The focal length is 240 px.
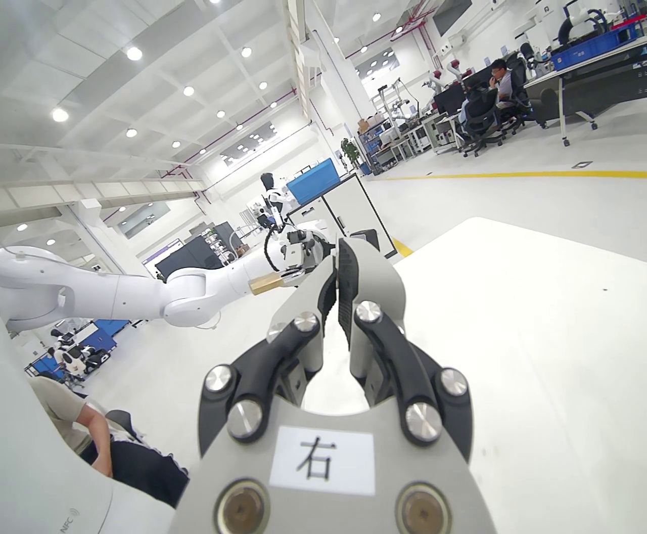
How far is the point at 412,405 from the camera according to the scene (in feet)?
0.20

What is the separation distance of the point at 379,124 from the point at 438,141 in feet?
4.69

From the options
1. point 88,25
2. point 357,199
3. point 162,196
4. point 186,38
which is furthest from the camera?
point 162,196

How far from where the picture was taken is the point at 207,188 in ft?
19.90

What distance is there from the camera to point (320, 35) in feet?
14.44

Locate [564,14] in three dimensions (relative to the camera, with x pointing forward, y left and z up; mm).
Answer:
(2218, -2557, 2571)

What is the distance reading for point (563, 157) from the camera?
2.08 meters

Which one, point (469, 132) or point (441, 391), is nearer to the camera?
point (441, 391)

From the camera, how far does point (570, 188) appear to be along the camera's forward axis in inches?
65.58

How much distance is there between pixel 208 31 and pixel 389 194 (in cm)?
382.5

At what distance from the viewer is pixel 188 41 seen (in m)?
3.27

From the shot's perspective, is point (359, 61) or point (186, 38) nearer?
point (186, 38)

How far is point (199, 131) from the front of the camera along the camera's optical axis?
5402 millimetres

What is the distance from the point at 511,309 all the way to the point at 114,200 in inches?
251.76

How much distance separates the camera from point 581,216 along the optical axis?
4.585 feet

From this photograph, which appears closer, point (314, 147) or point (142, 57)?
point (142, 57)

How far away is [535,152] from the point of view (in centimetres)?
250.5

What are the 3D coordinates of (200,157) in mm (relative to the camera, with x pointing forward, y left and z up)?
(5975, 3175, 2445)

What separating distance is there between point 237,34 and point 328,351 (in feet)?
17.07

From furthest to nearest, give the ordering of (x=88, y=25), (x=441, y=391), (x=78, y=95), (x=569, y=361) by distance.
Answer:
(x=78, y=95), (x=88, y=25), (x=569, y=361), (x=441, y=391)

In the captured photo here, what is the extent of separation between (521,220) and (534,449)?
197.3 cm

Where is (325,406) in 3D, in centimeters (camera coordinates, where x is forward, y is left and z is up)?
(43.4, 0.2, -28.0)

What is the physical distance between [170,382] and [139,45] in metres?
4.24
